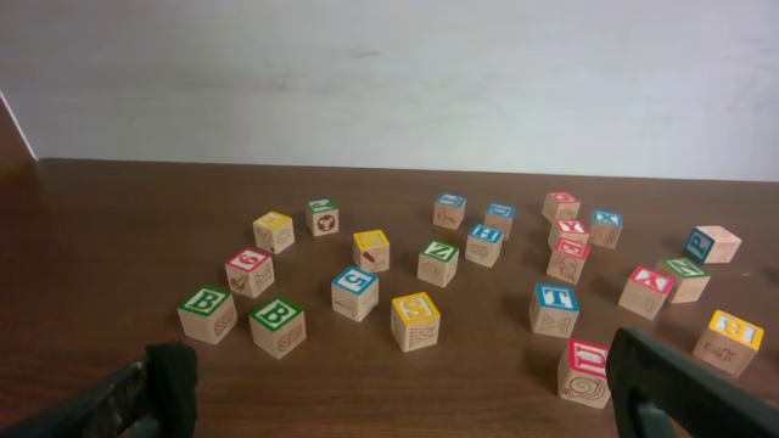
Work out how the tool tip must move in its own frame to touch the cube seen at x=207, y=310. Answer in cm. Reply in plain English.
In the end effector's own frame, reaching the cube seen at x=207, y=310 takes a move of 13.8 cm to the left, 12.0 cm down and 16.5 cm forward.
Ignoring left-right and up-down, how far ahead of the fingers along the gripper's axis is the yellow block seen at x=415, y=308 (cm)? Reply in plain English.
The along-axis distance from the fingertips to the yellow block seen at x=415, y=308 works out to 17.6 cm.
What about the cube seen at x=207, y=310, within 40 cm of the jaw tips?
Yes
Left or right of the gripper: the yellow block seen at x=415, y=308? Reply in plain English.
To reach the yellow block seen at x=415, y=308, the hand has to go right.
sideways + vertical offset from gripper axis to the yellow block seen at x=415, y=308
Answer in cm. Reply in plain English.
In gripper coordinates, pointing the fingers straight at the yellow block seen at x=415, y=308 calls for a shift of 2.0 cm to the right and 12.6 cm down.
